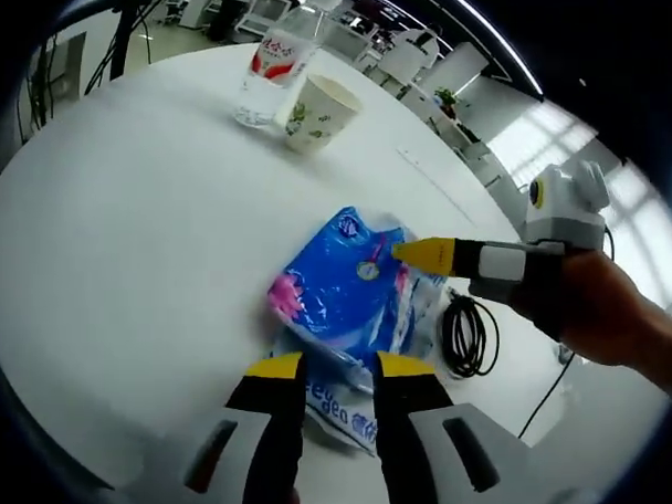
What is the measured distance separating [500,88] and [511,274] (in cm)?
625.5

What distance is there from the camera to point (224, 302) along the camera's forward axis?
0.137m

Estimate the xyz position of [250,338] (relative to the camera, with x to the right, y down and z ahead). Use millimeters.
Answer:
(-55, 55, 136)

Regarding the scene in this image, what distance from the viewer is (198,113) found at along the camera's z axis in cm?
19.5

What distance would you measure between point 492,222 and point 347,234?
2.474ft

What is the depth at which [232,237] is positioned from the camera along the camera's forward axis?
0.531 ft

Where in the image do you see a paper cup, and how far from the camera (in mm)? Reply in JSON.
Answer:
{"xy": [314, 108], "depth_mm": 199}

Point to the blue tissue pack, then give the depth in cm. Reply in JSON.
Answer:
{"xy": [353, 292], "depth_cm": 17.1}

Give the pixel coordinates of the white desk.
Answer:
[122,242]

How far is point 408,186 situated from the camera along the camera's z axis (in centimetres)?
37.7

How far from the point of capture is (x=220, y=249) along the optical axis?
5.99 inches

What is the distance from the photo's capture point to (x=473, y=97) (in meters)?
4.113

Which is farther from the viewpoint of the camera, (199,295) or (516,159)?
(516,159)

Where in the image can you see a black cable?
(464,335)

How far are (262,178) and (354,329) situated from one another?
15.5cm

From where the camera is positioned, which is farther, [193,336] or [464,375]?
[464,375]

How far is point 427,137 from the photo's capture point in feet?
2.334

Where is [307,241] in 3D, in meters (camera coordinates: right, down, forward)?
(-0.024, -0.009, 0.199)

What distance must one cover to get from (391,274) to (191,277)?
152 millimetres

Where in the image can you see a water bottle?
(271, 65)

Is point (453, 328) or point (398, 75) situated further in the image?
point (398, 75)

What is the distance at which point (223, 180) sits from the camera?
0.587 ft
